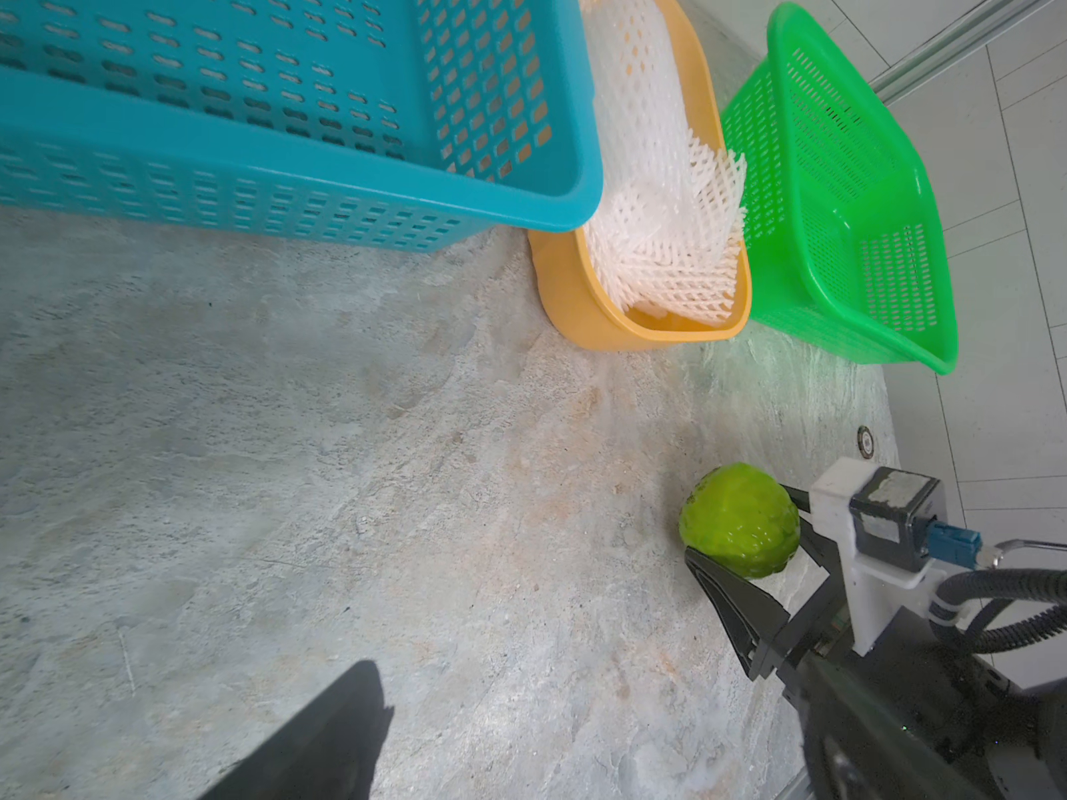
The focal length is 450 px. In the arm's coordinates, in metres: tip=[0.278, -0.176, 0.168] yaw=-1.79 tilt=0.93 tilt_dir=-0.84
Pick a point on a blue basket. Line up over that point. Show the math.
Blue basket: pixel (379, 123)
Spot straight below the gripper: (394, 600)
Offset right in the picture ≈ -0.033 m
Offset up in the picture ≈ 0.230 m
Picture right, in the arm's axes = (cos(yaw), sin(yaw)) = (cos(-1.79), sin(-1.79)) = (-0.217, -0.976)
Picture up, in the arm's axes = (-sin(yaw), cos(yaw)) = (0.976, -0.217)
Move = offset right · picture right + offset up · picture up = -0.033 · (-0.217, -0.976) + 0.230 · (0.976, -0.217) = (0.232, -0.018) m
New position = tip + move = (0.278, -0.176) + (0.232, -0.018) = (0.510, -0.194) m
Distance to move = √(0.232² + (-0.018)²) = 0.233 m
Lined up before moving (within 0.02 m)? 0.233 ≥ 0.02, so no
